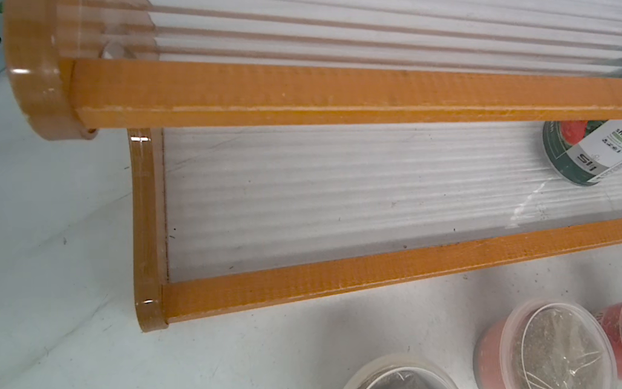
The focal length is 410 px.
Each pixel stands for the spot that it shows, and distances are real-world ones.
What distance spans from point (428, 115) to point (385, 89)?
1.9 cm

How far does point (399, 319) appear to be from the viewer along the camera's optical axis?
0.927 ft

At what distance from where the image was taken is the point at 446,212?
31.3 centimetres

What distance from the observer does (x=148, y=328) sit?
0.789 feet

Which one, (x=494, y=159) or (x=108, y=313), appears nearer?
(x=108, y=313)

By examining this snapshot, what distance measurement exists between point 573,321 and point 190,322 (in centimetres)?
24.3

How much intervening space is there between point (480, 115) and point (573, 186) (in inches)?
10.47

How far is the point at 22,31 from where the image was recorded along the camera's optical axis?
121 mm

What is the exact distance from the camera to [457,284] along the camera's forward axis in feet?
0.975

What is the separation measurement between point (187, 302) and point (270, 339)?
0.053 m

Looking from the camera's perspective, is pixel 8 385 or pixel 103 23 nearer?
pixel 103 23

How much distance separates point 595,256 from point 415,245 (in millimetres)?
179

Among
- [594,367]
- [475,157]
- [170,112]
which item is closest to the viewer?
[170,112]

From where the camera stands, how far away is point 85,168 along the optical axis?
287 mm

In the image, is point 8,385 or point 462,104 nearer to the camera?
point 462,104

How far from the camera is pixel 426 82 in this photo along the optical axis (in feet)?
0.495

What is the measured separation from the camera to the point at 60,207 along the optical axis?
278mm

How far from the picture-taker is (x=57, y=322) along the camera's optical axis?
0.258 m

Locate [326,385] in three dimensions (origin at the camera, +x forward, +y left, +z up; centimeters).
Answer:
(26.3, -1.2, -11.5)

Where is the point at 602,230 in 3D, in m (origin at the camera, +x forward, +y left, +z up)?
(0.318, -0.260, -0.030)

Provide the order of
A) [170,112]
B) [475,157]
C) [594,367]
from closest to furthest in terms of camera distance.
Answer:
[170,112] → [594,367] → [475,157]

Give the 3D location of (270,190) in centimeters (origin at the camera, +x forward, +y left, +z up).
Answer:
(29.7, 2.5, 0.3)
